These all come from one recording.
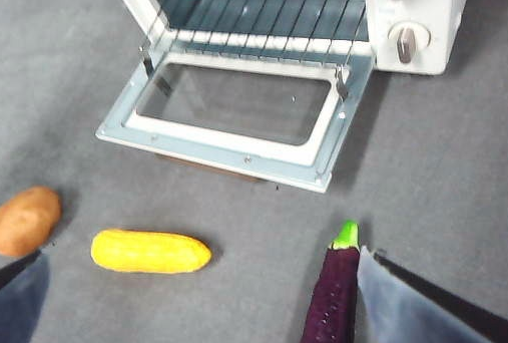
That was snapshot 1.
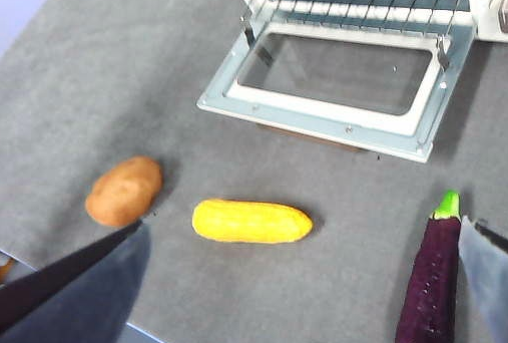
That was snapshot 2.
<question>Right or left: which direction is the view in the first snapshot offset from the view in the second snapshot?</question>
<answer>Right.</answer>
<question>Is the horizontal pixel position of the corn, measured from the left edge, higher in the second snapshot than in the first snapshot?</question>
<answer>Yes.</answer>
